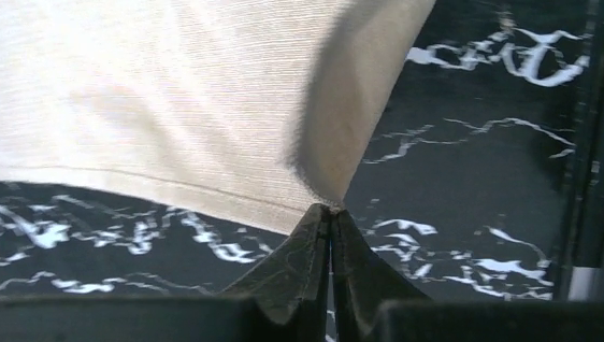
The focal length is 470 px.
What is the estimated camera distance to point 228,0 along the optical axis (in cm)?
22.9

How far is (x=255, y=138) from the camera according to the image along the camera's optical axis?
0.855ft

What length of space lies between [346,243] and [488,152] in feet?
0.528

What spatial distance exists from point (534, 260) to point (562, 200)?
0.044 meters

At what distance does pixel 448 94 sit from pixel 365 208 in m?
0.085

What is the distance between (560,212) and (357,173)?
11.4cm

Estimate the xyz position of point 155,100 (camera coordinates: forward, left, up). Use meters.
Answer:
(0.268, 0.082, 0.040)

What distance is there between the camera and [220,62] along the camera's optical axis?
0.806 feet

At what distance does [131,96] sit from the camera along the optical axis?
10.70 inches

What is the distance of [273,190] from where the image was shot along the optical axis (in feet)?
0.903

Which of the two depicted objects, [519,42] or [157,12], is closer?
[519,42]

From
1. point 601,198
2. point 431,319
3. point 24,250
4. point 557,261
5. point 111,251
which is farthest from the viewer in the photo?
point 24,250

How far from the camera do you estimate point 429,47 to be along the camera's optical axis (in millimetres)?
219

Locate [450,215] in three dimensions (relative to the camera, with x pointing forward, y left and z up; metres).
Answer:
(0.264, -0.087, -0.026)

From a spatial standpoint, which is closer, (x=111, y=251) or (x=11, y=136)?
(x=11, y=136)

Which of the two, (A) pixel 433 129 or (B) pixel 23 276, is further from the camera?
(B) pixel 23 276

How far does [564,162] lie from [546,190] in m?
0.019

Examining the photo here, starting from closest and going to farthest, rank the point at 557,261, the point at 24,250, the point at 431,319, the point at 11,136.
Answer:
the point at 431,319, the point at 557,261, the point at 11,136, the point at 24,250

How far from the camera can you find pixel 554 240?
255mm

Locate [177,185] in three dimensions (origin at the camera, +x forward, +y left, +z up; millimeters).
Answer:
(292, 75, -9)

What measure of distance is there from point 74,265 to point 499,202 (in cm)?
31.3

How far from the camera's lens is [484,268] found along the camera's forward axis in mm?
278

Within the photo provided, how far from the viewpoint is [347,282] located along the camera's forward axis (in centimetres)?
8.6
